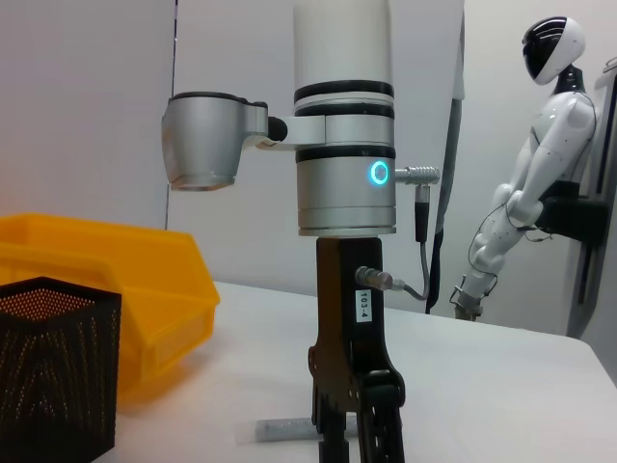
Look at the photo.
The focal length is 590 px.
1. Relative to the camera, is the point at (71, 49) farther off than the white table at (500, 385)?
Yes.
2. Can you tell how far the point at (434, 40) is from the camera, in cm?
79.3 cm.
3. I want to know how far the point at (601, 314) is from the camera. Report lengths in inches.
72.9 in.
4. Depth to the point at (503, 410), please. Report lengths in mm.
522 mm.
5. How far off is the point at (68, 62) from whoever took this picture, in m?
0.743 m.
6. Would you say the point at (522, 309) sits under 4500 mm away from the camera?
Yes.
